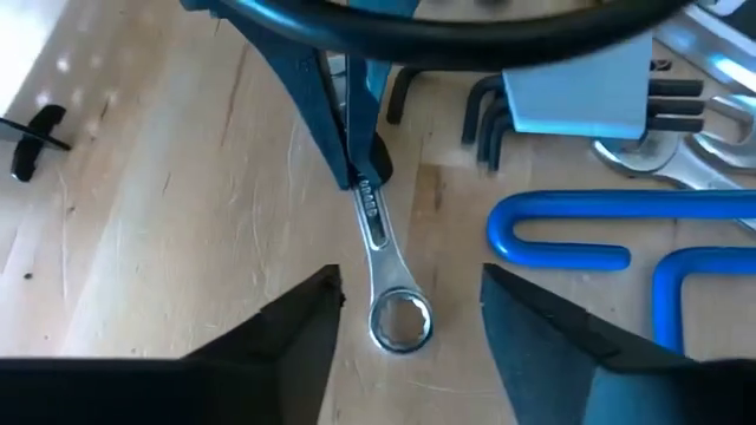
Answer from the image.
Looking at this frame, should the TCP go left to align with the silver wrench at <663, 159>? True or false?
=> False
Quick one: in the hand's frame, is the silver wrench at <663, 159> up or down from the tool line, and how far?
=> Up by 2.8 cm
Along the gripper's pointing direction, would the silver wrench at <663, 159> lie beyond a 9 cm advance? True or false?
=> False
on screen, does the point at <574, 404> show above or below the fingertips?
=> Below
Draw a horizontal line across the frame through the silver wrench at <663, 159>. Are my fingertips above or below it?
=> Below
